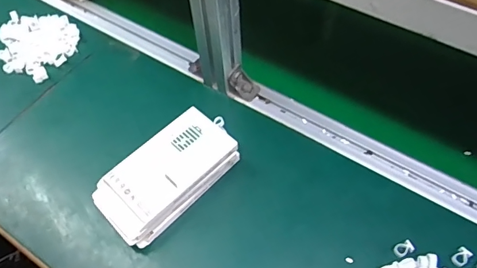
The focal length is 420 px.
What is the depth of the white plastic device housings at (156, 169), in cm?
48.0
